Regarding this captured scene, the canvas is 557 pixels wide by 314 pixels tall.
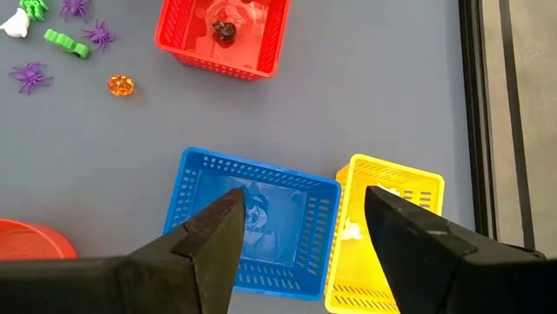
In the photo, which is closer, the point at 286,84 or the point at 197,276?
the point at 197,276

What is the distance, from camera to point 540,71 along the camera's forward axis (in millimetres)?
1565

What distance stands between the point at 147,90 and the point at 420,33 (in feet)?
1.189

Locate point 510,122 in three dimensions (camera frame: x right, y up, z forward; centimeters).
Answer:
(124.6, 17.5, 149.0)

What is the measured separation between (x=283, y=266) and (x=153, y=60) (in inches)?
10.30

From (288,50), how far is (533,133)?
181.1 cm

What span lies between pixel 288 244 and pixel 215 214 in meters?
0.248

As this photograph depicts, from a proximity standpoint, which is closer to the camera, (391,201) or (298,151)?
(391,201)

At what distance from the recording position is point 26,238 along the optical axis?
10.12 inches

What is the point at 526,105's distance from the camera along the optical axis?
152.1cm

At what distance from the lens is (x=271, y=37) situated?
29.8 centimetres

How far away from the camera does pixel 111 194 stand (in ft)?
0.911

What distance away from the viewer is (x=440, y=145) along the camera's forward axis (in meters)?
0.377

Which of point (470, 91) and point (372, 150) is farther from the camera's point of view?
point (470, 91)

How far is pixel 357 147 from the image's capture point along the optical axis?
34.6 cm

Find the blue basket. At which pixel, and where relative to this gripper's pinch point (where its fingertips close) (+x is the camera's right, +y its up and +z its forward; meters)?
(252, 221), offset (-0.037, -0.053, 0.197)

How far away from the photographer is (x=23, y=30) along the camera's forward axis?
26.6cm

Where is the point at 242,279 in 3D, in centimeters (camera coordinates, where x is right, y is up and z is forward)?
(-3.2, -11.3, 25.8)
